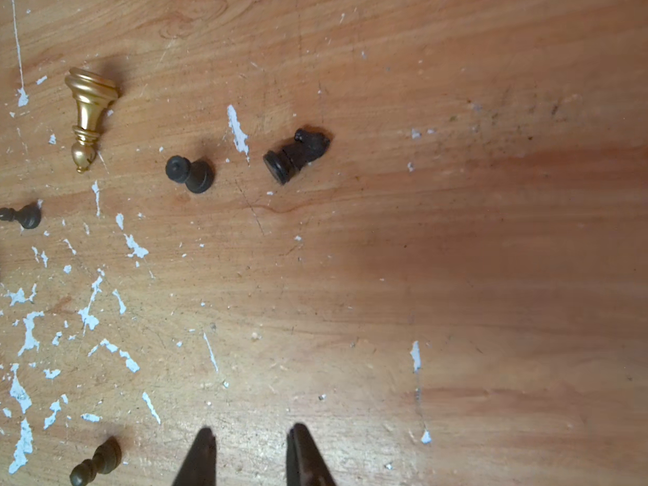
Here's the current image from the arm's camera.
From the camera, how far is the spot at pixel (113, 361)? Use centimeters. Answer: 20 centimeters.
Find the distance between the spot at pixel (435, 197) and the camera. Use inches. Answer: 7 inches.
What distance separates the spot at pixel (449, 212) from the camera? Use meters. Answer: 0.18 meters.
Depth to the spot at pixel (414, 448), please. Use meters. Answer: 0.17 meters.
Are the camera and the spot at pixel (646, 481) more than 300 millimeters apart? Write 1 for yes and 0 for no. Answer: 0
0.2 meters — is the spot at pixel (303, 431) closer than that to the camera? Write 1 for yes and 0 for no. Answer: 1
